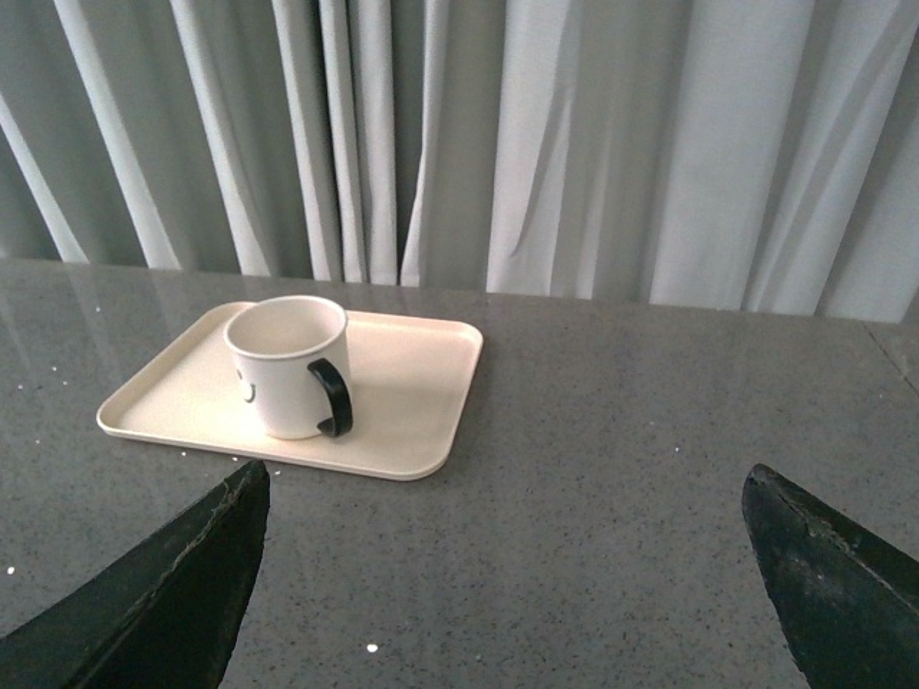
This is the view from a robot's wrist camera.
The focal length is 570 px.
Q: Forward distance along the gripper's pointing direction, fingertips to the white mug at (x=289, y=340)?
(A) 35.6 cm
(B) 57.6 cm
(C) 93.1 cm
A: A
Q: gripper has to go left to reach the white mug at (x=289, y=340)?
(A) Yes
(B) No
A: A
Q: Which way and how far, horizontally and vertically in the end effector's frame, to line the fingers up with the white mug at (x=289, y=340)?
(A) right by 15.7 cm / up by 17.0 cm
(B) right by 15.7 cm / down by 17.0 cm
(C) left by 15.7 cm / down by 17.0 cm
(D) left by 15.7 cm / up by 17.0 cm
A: C
